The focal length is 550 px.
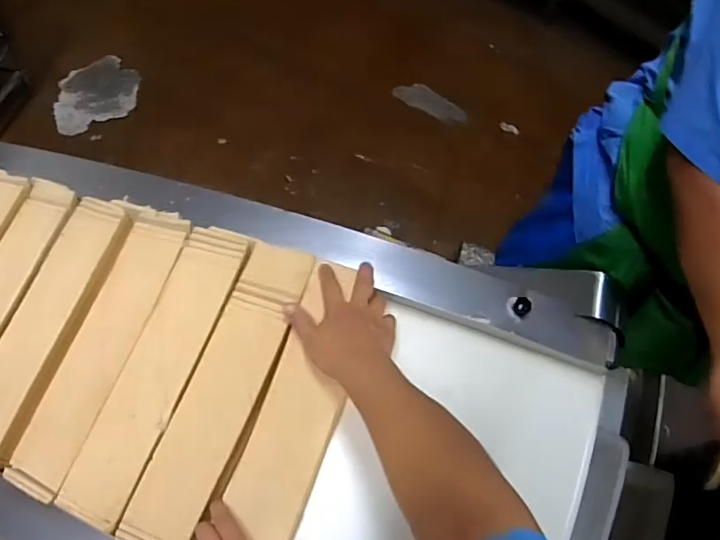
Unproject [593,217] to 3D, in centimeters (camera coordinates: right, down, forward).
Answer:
(35.7, -8.1, 77.2)

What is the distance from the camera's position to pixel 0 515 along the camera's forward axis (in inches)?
18.99

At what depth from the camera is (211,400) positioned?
560 millimetres

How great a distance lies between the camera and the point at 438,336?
2.195 ft

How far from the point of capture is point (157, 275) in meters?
0.624

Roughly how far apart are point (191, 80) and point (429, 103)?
106.8 cm

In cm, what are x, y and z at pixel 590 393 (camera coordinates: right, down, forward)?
(30.6, 14.8, 65.3)

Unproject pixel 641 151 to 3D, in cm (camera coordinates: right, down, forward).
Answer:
(39.5, -16.3, 66.7)

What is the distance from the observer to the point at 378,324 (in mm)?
577

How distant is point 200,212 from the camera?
721mm

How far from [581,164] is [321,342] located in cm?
51.7

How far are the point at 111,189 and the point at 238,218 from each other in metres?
0.208

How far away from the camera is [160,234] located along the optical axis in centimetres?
65.4

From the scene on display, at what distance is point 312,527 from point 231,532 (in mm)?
112

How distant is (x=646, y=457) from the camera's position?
1.617 m

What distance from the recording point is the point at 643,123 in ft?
2.218

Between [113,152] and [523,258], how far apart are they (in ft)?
5.151
